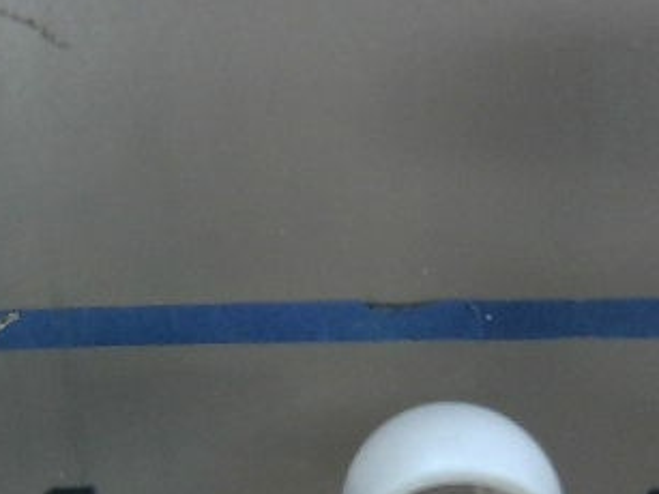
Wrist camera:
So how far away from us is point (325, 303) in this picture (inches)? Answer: 8.9 inches
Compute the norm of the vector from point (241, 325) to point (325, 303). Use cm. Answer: 2.0 centimeters
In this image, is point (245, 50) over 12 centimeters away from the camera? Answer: Yes
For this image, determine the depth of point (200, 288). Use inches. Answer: 8.9 inches
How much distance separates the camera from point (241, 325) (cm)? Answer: 22.8 centimeters
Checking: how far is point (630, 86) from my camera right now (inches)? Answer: 8.4 inches
